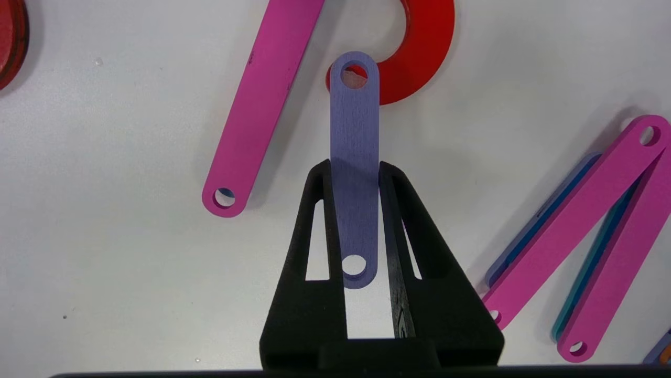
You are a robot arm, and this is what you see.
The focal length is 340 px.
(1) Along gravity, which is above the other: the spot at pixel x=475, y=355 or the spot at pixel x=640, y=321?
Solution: the spot at pixel x=475, y=355
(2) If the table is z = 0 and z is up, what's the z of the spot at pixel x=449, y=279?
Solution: 89 millimeters
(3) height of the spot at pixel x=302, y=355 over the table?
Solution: 102 millimeters
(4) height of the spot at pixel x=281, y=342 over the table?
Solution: 100 millimeters
